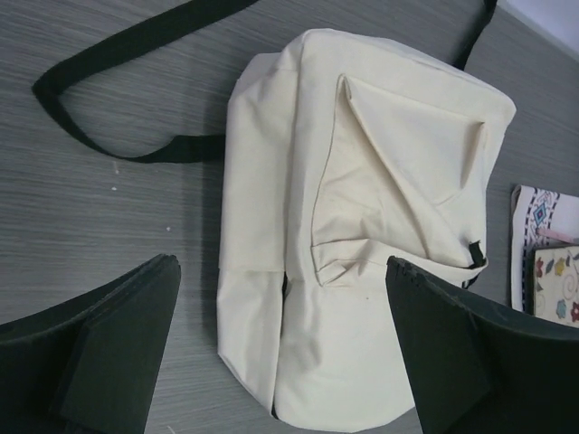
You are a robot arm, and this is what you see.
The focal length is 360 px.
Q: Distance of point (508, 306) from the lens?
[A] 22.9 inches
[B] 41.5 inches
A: [A]
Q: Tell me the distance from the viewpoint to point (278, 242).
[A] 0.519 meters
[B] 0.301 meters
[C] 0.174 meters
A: [B]
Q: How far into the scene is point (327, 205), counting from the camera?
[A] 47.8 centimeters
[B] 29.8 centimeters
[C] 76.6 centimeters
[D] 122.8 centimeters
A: [B]
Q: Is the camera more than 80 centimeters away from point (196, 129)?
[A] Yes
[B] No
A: [B]
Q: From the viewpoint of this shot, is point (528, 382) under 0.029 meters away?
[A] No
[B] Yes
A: [A]
